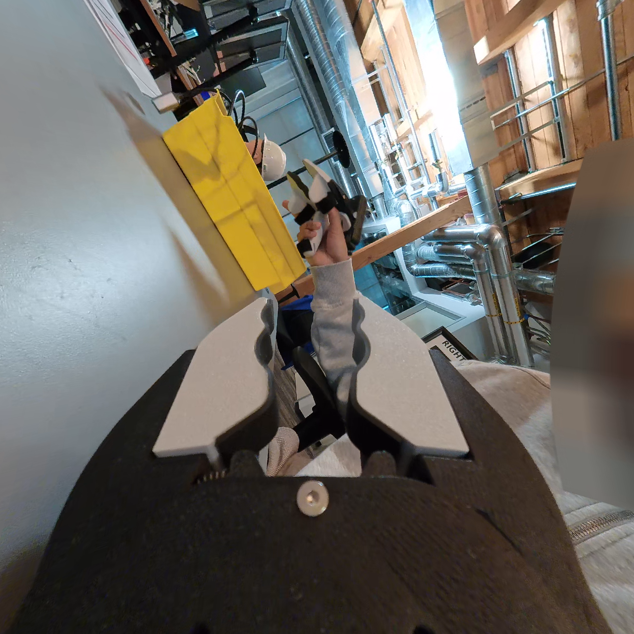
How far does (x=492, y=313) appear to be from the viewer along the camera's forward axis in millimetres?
2844

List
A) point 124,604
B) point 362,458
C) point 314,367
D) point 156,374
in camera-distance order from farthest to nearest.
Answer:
point 314,367 → point 362,458 → point 156,374 → point 124,604

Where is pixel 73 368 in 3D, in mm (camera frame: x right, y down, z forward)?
(-89, 19, 97)

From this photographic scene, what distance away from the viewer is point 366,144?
15.126 feet

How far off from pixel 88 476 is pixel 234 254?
0.429 meters

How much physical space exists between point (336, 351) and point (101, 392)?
0.401m

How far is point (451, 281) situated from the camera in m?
4.214

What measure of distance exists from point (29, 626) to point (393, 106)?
5.642m

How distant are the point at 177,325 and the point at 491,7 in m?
3.997

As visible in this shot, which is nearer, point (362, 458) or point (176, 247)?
point (176, 247)

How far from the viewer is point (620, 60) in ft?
5.967

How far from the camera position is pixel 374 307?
4.53 inches

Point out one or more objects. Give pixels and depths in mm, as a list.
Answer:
- bin (226, 192): 417 mm
- grey sleeve (333, 308): 481 mm

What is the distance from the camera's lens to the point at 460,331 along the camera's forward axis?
3.166 meters

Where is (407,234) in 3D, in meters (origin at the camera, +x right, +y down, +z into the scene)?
(1.025, -0.932, 3.009)

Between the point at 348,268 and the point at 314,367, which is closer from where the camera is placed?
the point at 348,268

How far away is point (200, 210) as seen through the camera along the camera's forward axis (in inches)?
15.41

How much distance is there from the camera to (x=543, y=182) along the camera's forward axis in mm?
2308
